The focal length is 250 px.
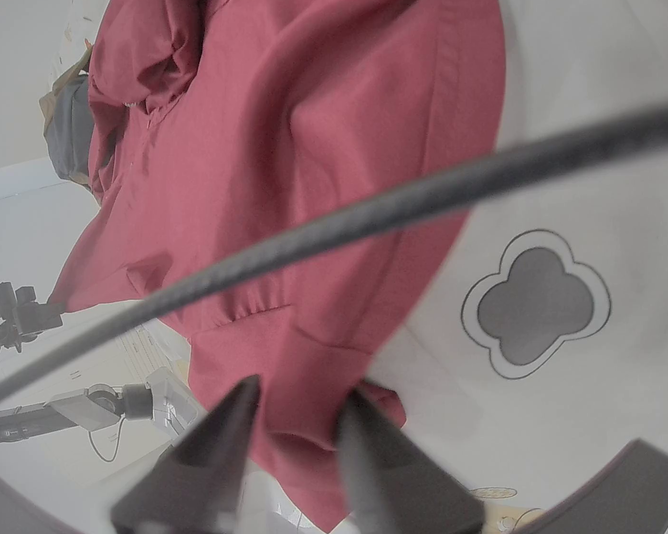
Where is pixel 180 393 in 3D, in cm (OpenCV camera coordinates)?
(-28.7, 25.2, 39.3)

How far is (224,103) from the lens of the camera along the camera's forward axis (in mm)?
109

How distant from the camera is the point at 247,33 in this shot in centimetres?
8.7

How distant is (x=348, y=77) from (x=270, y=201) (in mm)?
57

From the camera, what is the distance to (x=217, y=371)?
0.409 feet

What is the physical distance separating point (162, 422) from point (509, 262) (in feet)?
2.066

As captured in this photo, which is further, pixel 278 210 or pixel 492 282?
pixel 278 210

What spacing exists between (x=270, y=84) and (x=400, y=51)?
0.047 m

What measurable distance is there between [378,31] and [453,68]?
0.029m

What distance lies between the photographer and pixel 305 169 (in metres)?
0.092

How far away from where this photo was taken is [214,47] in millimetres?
106

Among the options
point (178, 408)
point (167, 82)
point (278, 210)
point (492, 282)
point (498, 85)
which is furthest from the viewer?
point (178, 408)

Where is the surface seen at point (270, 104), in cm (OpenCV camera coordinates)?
(-2.2, -6.1, 8.0)

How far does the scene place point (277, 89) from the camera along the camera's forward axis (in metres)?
0.077

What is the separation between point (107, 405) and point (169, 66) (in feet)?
2.044

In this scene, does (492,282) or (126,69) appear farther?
(126,69)

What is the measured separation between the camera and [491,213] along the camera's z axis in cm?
7.3

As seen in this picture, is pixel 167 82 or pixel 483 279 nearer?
pixel 483 279

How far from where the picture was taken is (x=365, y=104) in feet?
0.227

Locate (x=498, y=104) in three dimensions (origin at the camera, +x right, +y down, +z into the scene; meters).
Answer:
(0.051, -0.047, 0.060)

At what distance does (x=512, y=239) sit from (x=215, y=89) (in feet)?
0.535

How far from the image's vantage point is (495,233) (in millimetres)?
75

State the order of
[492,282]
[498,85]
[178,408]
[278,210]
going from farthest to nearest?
1. [178,408]
2. [278,210]
3. [492,282]
4. [498,85]
